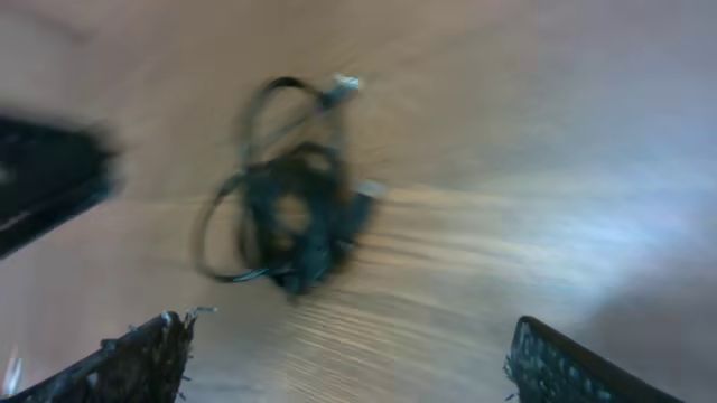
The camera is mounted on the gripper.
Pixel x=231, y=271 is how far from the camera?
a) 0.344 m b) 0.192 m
a
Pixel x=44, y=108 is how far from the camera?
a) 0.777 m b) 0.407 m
a
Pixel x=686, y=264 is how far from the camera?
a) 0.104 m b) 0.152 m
b
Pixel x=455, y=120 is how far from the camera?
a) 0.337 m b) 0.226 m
b
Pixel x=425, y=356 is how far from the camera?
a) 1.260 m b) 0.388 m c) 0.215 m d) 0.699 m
c
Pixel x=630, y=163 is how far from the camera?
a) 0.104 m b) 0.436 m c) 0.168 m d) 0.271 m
c
